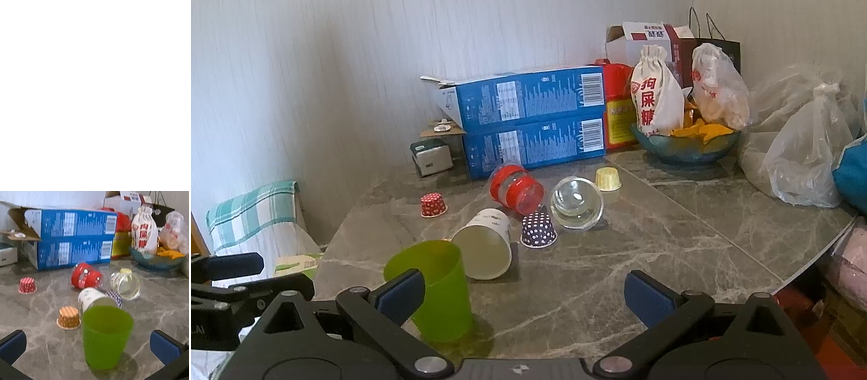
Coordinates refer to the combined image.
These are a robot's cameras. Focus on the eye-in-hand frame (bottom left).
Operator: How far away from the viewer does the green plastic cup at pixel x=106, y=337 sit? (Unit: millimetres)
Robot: 240 mm.
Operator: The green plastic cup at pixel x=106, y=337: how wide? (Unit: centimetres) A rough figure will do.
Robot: 6 cm.
